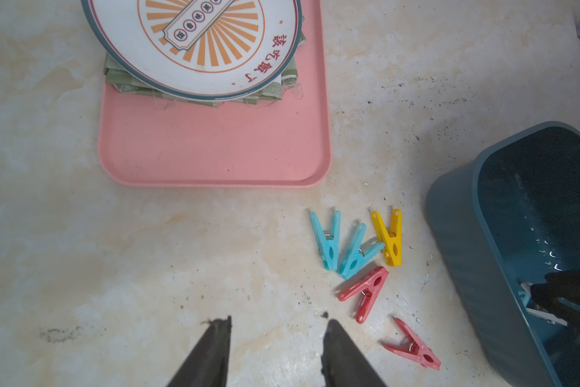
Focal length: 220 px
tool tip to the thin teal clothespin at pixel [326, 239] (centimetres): 13.2
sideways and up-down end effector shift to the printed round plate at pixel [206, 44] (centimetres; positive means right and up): (-6.1, +11.5)
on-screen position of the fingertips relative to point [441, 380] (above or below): above
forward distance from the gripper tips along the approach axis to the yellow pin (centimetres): 12.8
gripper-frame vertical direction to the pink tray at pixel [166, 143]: up
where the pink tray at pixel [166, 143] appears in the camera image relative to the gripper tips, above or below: above
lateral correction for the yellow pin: right
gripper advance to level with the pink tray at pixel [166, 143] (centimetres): 15.2
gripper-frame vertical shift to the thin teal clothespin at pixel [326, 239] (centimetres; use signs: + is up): -4.2
